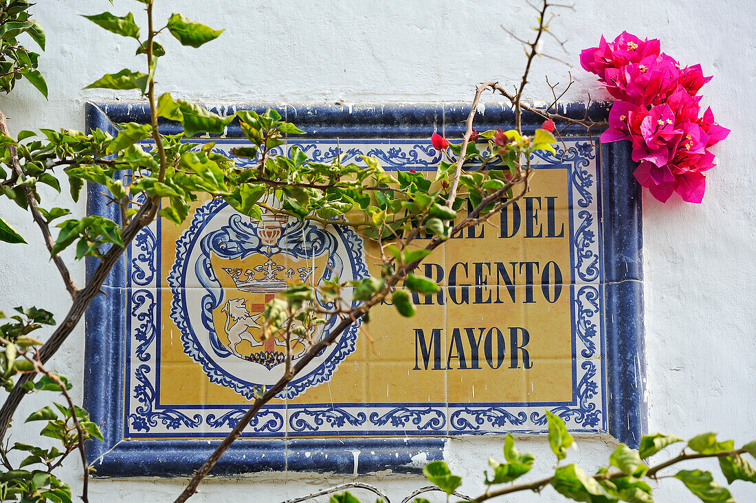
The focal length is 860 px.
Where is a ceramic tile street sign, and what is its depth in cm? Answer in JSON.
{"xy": [385, 361], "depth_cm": 87.1}
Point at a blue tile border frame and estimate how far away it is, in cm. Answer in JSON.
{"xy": [368, 450], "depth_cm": 85.3}
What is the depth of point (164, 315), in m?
0.872
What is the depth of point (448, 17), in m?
0.919
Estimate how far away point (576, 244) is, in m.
0.883
